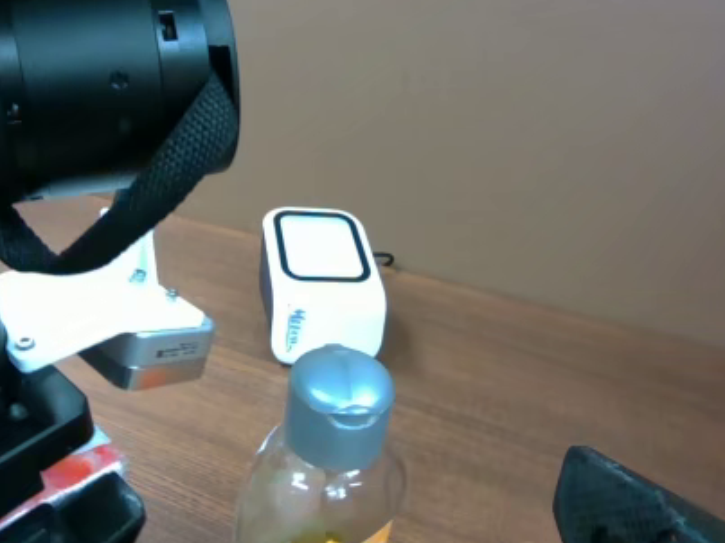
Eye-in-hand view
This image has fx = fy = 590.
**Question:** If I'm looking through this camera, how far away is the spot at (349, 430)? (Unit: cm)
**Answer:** 16.5

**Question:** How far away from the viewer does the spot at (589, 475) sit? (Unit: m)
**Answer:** 0.092

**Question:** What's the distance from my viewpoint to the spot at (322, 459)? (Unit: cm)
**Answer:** 17.0

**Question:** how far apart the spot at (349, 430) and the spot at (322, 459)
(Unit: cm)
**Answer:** 1.4

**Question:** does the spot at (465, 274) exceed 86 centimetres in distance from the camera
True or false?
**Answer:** False

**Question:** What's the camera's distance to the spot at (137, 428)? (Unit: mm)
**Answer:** 358

